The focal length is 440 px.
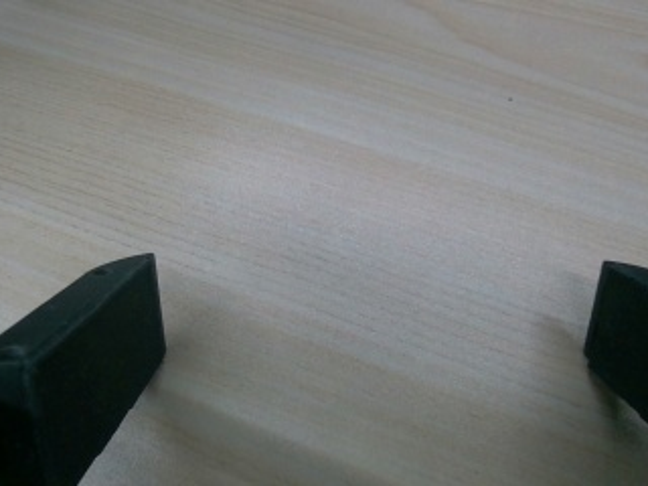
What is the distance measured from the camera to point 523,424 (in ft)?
0.43

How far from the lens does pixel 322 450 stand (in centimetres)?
12.7

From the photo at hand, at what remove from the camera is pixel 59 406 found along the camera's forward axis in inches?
2.58

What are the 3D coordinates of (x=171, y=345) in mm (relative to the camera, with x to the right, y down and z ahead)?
(-49, 33, 143)

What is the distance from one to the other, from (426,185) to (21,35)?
0.21m

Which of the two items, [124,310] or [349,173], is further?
[349,173]

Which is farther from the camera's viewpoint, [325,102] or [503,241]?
[325,102]

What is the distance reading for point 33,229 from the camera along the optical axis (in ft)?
0.54

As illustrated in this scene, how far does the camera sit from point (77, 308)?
7.3cm

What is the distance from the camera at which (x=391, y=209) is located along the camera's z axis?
0.549 ft

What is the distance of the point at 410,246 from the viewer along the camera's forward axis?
0.523 feet

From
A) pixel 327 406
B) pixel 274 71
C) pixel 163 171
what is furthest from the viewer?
pixel 274 71

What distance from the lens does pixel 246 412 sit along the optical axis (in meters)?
0.13

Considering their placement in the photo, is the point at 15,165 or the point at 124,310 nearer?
the point at 124,310

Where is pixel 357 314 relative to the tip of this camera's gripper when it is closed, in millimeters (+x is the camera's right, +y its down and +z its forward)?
(0, 18, 35)

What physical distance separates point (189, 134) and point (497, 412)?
0.15 meters

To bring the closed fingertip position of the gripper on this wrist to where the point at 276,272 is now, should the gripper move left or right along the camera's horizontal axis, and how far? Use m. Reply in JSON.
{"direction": "left", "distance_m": 0.027}

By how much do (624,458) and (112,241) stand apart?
0.589ft

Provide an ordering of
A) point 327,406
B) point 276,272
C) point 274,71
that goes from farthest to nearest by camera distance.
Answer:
point 274,71
point 276,272
point 327,406

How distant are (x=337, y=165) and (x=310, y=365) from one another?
0.08 metres

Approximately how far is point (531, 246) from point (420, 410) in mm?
73

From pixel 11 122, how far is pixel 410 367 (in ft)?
0.63

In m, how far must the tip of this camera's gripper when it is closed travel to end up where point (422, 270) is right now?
0.05

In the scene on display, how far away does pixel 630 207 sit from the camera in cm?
16.7

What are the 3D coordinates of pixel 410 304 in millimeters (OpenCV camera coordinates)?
(29, 21, 149)

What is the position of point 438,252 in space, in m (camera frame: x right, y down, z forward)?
(0.041, 0.003, 0.158)

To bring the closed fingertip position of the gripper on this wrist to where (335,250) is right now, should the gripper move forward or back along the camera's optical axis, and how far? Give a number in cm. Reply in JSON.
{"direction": "forward", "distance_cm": 4.7}
